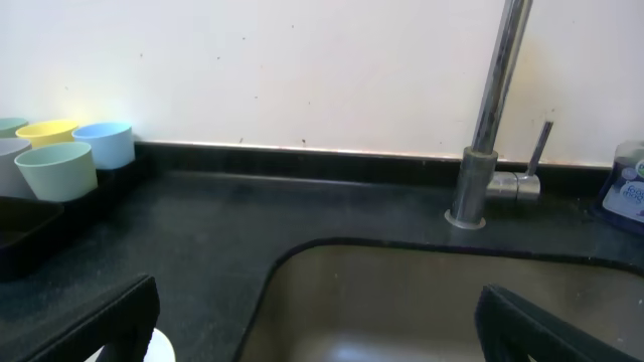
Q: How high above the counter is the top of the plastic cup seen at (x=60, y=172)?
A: roughly 8.5 cm
